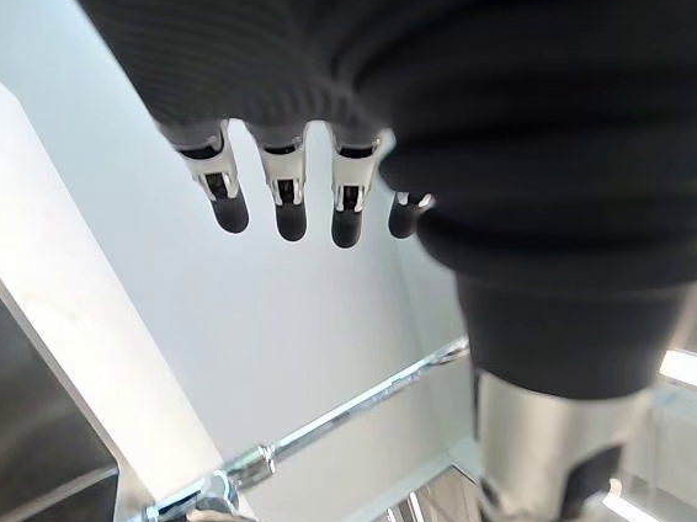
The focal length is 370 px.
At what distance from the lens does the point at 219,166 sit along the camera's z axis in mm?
133

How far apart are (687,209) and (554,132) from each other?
0.029m

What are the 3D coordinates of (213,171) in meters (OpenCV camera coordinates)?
(-0.048, -0.032, 0.134)

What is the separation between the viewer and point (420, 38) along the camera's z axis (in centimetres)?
5.2

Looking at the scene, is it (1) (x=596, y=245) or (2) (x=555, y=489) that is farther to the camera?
(2) (x=555, y=489)

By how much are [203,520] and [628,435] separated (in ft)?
1.360

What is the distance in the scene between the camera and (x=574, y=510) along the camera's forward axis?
0.117 m

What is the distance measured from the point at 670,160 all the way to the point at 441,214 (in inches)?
1.55

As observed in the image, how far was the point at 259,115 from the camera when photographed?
0.275ft

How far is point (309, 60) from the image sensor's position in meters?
0.065

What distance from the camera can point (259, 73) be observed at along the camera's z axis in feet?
0.230

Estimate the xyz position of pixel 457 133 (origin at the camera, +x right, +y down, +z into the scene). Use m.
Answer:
(0.018, -0.021, 0.063)

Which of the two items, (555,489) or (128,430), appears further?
(128,430)

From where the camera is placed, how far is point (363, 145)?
0.164m

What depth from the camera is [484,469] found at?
13.2 cm

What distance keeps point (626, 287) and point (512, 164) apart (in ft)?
0.107

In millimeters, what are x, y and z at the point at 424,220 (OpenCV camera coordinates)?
(19, -10, 92)

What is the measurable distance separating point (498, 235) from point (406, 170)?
0.026 m

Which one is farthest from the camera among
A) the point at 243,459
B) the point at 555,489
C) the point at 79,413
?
the point at 243,459

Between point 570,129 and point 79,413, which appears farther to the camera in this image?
point 79,413

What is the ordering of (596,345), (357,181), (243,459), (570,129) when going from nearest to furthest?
1. (570,129)
2. (596,345)
3. (357,181)
4. (243,459)

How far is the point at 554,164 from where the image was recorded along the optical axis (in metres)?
0.064
